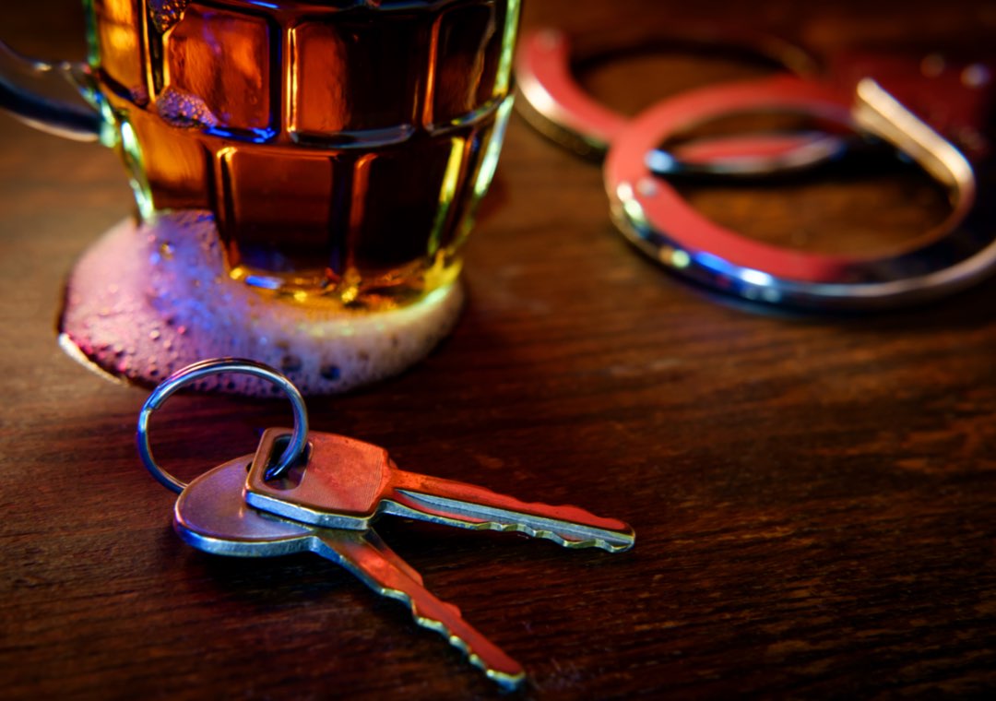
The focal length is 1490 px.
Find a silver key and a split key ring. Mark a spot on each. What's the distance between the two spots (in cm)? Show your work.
Silver key: pixel (395, 491), depth ≈ 20.7 cm
Split key ring: pixel (219, 370), depth ≈ 20.1 cm
Gap across the image ≈ 2.9 cm
Depth gap = 20.7 − 20.1 = 0.6 cm
Distance = √(gap across the image² + depth gap²) = √(2.9² + 0.6²) = 3.0 cm
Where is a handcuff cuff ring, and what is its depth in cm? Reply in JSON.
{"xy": [781, 265], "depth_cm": 27.2}
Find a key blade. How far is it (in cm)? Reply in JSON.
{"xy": [502, 514], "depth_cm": 20.8}
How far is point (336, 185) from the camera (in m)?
0.224
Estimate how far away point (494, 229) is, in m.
0.285
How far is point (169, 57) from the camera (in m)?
0.213
